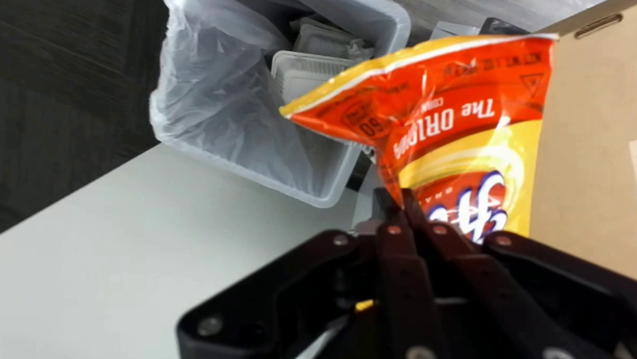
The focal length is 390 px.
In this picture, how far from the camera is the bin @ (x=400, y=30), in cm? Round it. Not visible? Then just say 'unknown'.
Approximately 58 cm.
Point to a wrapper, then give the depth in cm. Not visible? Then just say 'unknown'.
(x=466, y=90), 16 cm
